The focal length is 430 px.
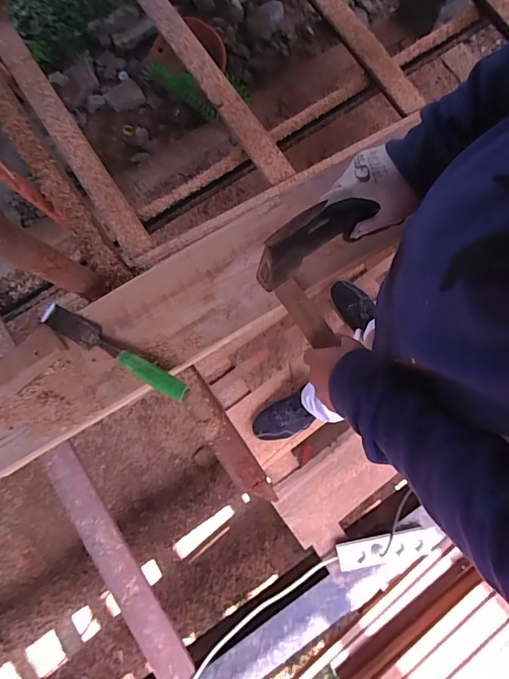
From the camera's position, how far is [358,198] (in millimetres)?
439

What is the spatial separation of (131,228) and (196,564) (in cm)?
171.9

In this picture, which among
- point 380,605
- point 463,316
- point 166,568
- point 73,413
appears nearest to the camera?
point 463,316

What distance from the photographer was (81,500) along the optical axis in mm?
1359

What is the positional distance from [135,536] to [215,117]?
2.262m

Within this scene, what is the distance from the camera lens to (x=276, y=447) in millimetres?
1303

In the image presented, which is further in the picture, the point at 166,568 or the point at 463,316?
the point at 166,568

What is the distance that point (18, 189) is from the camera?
68.7 centimetres

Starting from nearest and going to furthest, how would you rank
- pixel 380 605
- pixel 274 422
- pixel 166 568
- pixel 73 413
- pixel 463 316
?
pixel 463 316 < pixel 73 413 < pixel 274 422 < pixel 380 605 < pixel 166 568

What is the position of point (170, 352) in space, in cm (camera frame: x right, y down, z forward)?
(-11.6, 1.2, 63.2)

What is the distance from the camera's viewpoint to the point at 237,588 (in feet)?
7.545

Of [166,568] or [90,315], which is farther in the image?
[166,568]

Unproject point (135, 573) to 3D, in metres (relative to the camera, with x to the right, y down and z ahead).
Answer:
(-0.326, 0.641, 1.353)

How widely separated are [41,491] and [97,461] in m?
0.339

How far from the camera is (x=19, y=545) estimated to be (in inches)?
96.59

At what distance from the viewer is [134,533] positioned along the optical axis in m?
2.325

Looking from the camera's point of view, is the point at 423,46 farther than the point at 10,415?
Yes

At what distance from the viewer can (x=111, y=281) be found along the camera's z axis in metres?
0.723

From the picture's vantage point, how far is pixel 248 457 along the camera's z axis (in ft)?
2.269

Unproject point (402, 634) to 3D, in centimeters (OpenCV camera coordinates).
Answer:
(42.3, 80.8, 131.9)

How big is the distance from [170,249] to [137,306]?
774mm

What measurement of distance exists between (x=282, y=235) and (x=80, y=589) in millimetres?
2516

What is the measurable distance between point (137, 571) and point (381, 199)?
1293 mm
